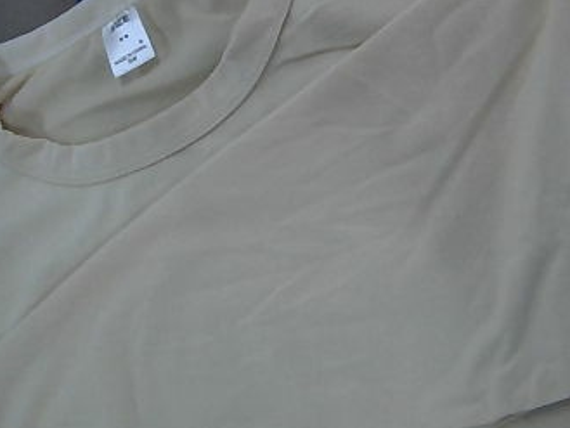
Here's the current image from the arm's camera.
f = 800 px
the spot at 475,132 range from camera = 28 centimetres
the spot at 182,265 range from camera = 33 centimetres
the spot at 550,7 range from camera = 26 centimetres
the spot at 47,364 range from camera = 37 centimetres
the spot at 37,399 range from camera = 37 centimetres
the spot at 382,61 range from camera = 29 centimetres
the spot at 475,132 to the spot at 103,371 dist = 19 centimetres
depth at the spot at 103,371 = 36 centimetres
